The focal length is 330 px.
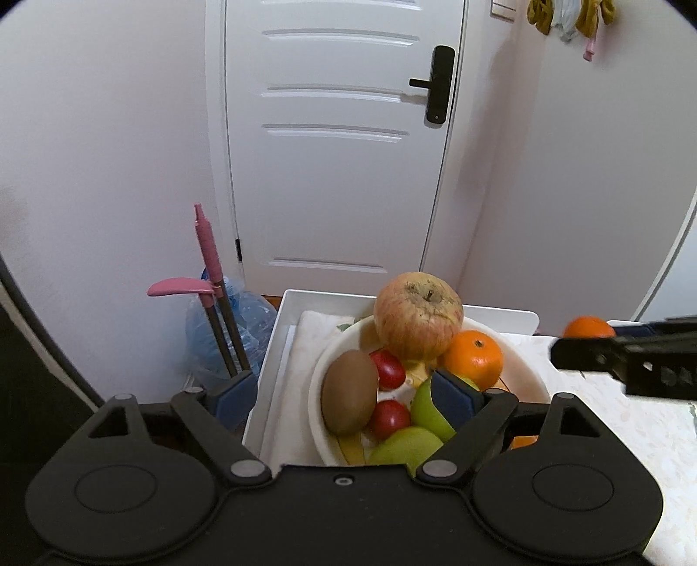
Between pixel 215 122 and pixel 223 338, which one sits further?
pixel 215 122

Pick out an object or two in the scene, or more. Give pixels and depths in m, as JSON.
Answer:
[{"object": "black lever lock", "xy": [438, 85], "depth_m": 0.821}, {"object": "white panelled door", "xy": [335, 143], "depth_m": 0.998}]

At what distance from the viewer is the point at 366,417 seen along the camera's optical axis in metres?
0.211

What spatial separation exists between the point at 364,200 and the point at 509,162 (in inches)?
20.89

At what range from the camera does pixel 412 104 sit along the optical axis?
0.890 meters

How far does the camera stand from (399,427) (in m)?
0.210

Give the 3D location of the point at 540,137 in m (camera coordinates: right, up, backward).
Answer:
(0.530, 0.444, -0.677)

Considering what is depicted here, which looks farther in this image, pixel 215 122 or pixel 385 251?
pixel 385 251

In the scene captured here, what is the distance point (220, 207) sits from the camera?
45.26 inches

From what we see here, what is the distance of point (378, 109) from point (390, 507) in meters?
1.086

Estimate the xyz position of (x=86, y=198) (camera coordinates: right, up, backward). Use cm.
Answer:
(-51.2, 20.5, -47.0)

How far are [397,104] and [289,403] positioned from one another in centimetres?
98.5

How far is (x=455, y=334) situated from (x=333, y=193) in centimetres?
98.8

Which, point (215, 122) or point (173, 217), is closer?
point (173, 217)

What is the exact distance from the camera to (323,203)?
115.0 cm

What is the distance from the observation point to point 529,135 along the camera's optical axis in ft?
2.418

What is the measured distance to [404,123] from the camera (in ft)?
3.063

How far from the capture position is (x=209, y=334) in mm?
804
